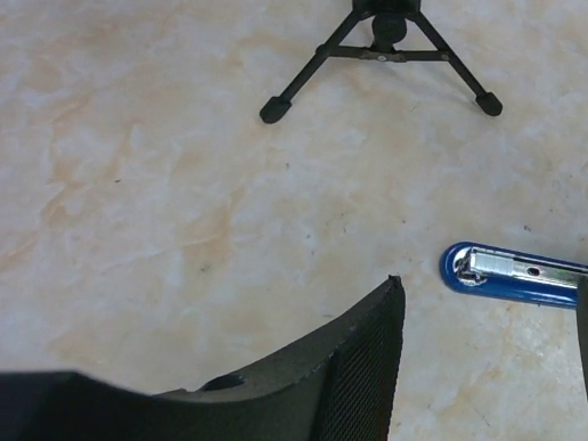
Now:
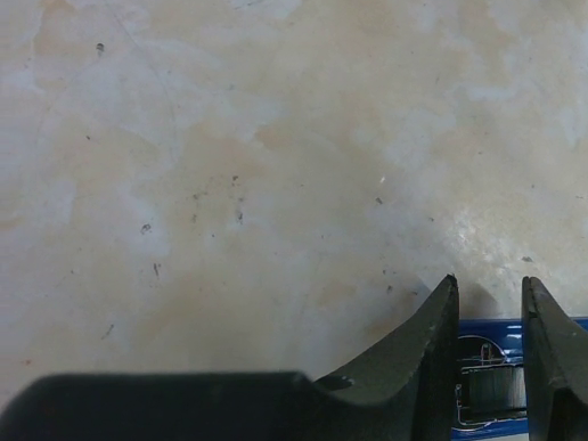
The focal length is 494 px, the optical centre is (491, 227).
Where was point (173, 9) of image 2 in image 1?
[314, 145]
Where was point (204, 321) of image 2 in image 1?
[332, 274]
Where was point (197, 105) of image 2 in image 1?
[325, 184]
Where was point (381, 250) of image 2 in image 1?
[405, 243]
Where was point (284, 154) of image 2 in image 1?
[361, 203]
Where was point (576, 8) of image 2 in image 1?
[495, 124]
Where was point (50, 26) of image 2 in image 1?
[269, 157]
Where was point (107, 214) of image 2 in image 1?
[293, 231]
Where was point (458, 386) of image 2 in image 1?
moved
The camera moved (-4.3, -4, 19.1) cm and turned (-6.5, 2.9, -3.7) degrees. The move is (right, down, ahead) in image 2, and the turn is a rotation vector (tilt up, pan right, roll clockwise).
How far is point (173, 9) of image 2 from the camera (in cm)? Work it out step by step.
Match in image 1: (314, 145)
Lens distortion: small
With the camera's turn undone = (314, 145) rotated by (6.5, -2.9, 3.7) degrees = (288, 71)
Shift in x = 288 - 173 = 115 px
Pixels from centre = 288 - 491 = -203 px
Depth = (focal length · move right - pixels from centre · move ahead) / shift = (494 · (-4.3) - (-203) · 19.1) / 115 = (-2124.2 - (-3877.3)) / 115 = 1753.1 / 115 = 15.2 cm
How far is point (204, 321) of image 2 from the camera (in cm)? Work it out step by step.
Match in image 1: (332, 274)
Lens distortion: small
With the camera's turn undone = (332, 274) rotated by (6.5, -2.9, 3.7) degrees = (304, 207)
Shift in y = 207 - 321 = -114 px
Pixels from centre = 207 - 227 = -20 px
Depth = (focal length · move down - pixels from centre · move ahead) / shift = (494 · (-4) - (-20) · 19.1) / (-114) = (-1976 - (-382)) / (-114) = -1594 / (-114) = 14.0 cm
